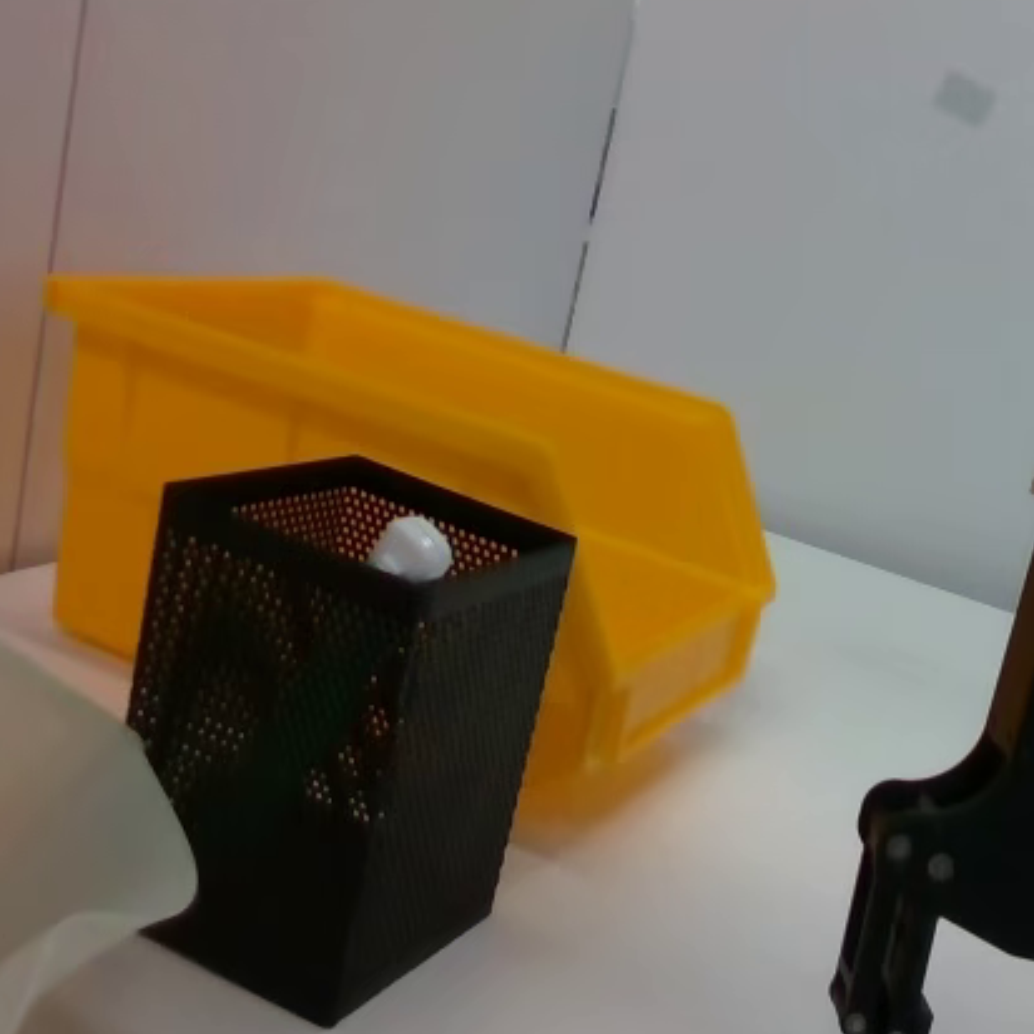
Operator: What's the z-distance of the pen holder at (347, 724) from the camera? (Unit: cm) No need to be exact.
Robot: 34 cm
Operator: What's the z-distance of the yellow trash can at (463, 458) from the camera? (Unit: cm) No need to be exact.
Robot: 44 cm
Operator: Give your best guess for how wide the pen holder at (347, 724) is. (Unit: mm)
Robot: 98 mm
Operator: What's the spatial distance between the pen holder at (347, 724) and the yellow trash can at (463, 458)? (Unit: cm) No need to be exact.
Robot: 12 cm
